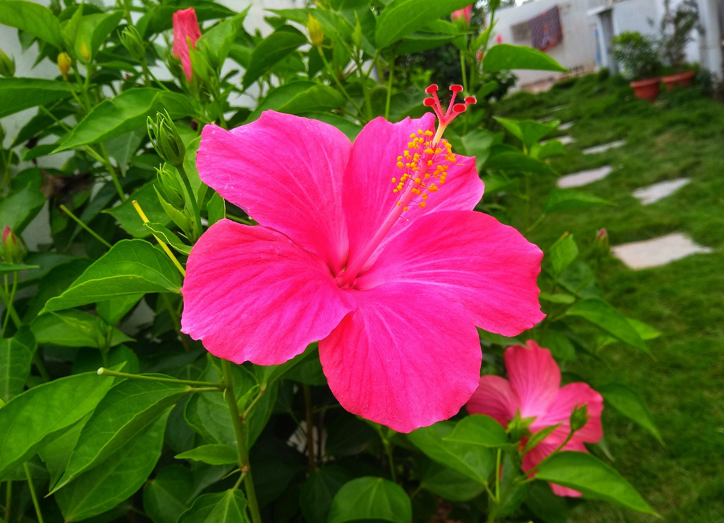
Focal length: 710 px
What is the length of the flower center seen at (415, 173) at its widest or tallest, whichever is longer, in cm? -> About 8.8 centimetres.
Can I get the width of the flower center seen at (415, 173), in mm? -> I'd estimate 18 millimetres.
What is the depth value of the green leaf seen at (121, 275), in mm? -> About 238 millimetres.
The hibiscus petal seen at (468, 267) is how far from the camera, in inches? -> About 10.0 inches.
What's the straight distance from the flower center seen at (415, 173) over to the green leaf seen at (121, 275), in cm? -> Roughly 11.3 centimetres in a straight line.
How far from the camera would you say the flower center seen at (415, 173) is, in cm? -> The depth is 27.1 centimetres.
